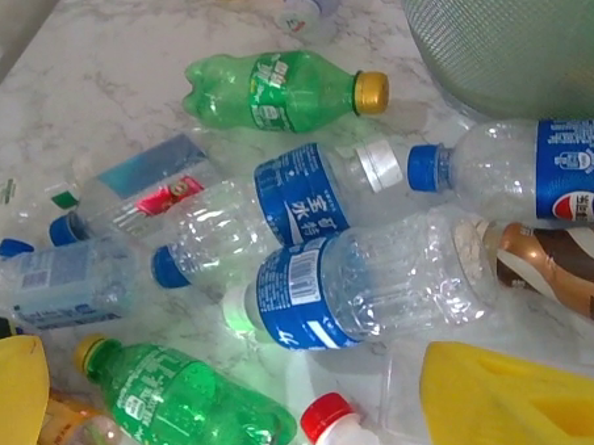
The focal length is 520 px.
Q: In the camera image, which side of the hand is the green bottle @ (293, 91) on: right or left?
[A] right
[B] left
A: A
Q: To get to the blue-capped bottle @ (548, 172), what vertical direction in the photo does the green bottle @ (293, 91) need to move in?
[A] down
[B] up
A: A
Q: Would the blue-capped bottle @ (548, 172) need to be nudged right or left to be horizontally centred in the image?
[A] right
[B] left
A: B
